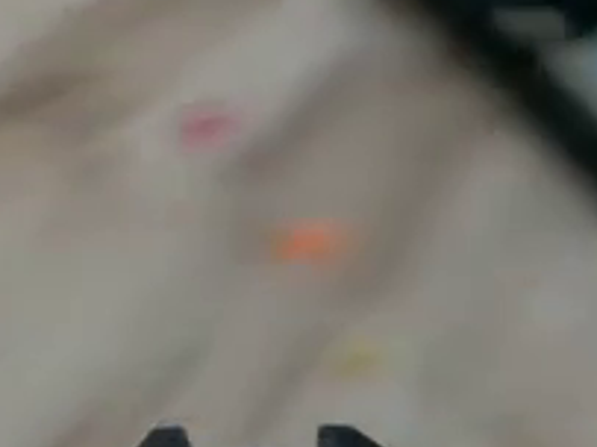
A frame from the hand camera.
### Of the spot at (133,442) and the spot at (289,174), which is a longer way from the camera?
the spot at (289,174)

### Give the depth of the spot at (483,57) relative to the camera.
68.8 cm

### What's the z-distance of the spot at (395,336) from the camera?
45.5 cm

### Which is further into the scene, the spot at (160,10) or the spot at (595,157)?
the spot at (595,157)

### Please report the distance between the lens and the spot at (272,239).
43.9 cm

